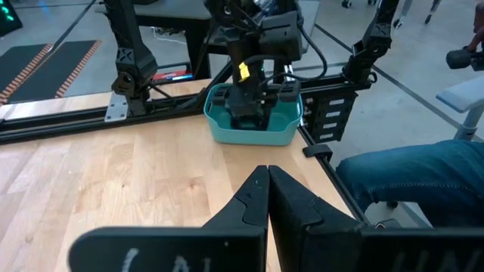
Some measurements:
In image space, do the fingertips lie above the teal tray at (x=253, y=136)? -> No.
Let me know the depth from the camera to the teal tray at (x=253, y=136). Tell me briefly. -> The depth is 514 millimeters.
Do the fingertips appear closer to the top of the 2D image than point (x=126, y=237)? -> Yes.
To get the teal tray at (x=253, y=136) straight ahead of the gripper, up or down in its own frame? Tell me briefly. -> Shift down.
